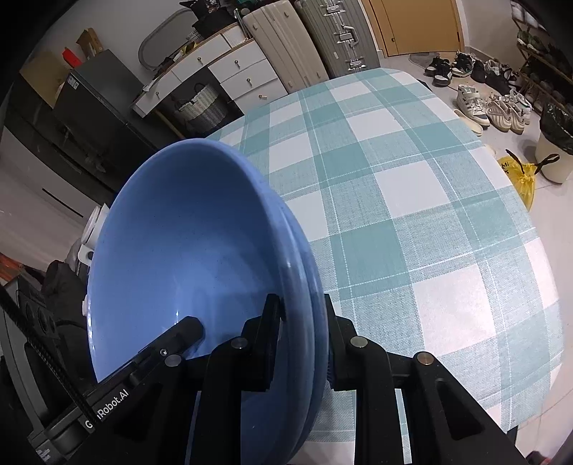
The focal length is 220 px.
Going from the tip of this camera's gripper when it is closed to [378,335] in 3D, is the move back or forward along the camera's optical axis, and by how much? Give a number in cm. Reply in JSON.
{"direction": "forward", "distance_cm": 5.6}

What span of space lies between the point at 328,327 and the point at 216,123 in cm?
169.6

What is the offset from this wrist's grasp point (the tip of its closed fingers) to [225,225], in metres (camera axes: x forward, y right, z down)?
(0.011, -0.049, -0.051)

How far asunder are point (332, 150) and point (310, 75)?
122.2 cm

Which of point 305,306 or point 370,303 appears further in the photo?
point 370,303

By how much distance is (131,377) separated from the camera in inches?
2.82

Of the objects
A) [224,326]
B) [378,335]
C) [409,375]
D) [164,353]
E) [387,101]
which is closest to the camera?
[409,375]

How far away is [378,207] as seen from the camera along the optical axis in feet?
0.784

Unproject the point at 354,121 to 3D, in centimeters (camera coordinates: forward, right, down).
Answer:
(32.0, 9.8, -21.4)

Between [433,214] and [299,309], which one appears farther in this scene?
[433,214]

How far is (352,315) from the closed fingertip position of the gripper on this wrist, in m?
0.096

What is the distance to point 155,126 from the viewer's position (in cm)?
130.3

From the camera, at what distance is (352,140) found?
0.303 m

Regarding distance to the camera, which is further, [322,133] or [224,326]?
[322,133]

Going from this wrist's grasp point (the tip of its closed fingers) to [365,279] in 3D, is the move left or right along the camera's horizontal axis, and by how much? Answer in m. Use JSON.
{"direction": "right", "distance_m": 0.068}

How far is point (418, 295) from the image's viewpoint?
0.602 feet

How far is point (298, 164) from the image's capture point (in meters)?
0.324

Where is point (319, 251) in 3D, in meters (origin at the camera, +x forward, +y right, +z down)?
(0.248, 0.025, 0.005)

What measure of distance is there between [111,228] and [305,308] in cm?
14.7

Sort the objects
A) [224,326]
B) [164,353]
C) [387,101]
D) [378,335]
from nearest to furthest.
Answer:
[164,353] < [224,326] < [378,335] < [387,101]

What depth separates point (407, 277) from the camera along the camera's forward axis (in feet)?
0.640

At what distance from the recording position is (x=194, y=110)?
118.6 cm

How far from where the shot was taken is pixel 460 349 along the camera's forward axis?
0.471 ft

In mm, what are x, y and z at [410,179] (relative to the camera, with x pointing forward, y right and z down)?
(235, 140, -84)

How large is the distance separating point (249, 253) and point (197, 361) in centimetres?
8.4

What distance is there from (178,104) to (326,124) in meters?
1.506

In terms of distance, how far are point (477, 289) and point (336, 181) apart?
21.6cm
